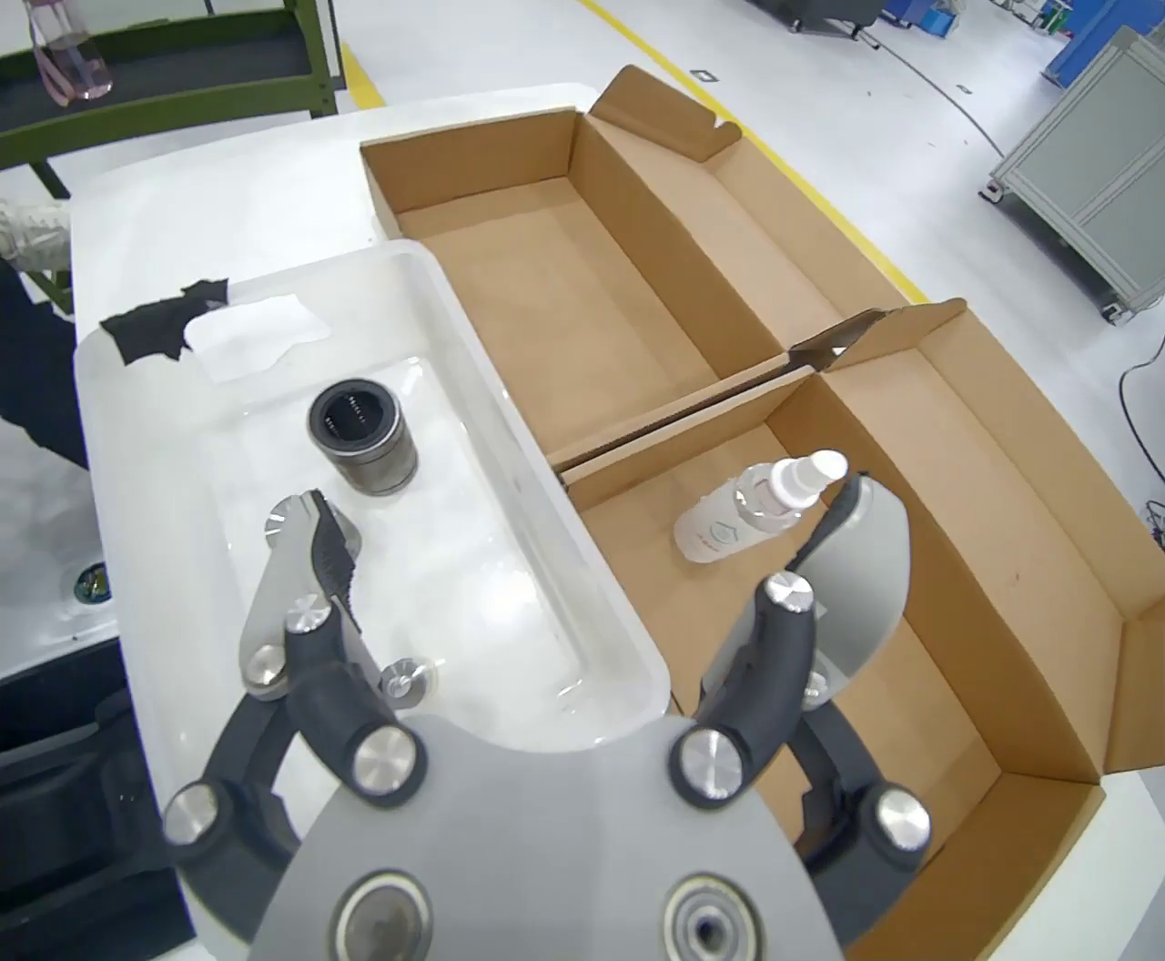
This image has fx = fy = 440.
Prompt: How wide is the hollow metal cylinder @ (361, 411), so I know how far to open the claw?
[a] 3.6 in [b] 1.9 in
Response: b

Prompt: Check the length of the hollow metal cylinder @ (361, 411).
[a] 2.9 in [b] 0.8 in [c] 1.9 in [d] 1.3 in
Response: a

Prompt: The hollow metal cylinder @ (361, 411) is how far from the camera?
[a] 5.0 in [b] 2.4 in [c] 10.4 in [d] 1.2 in
Response: c

